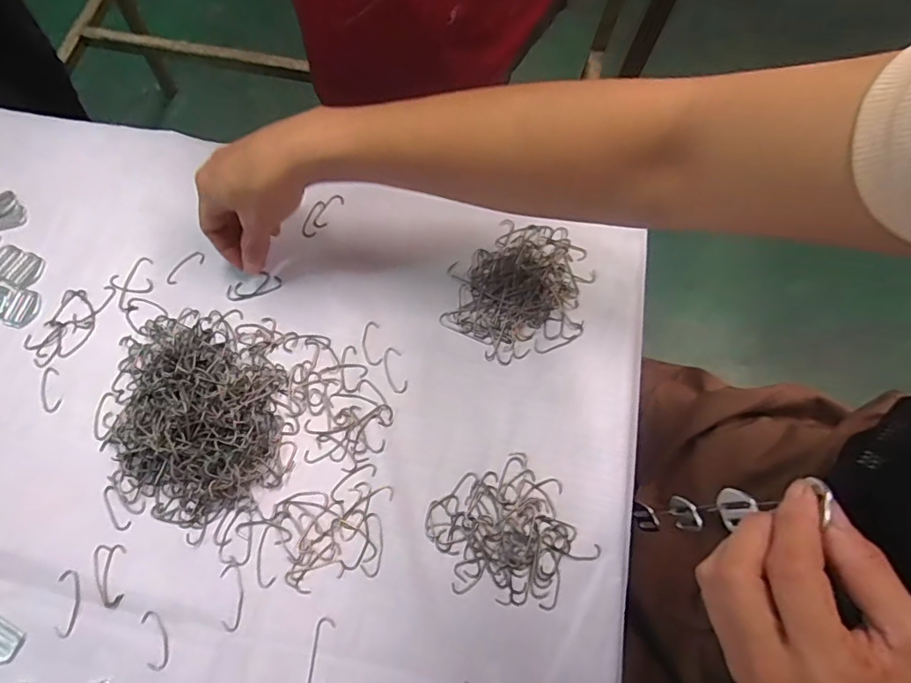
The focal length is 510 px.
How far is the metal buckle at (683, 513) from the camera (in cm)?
33.9
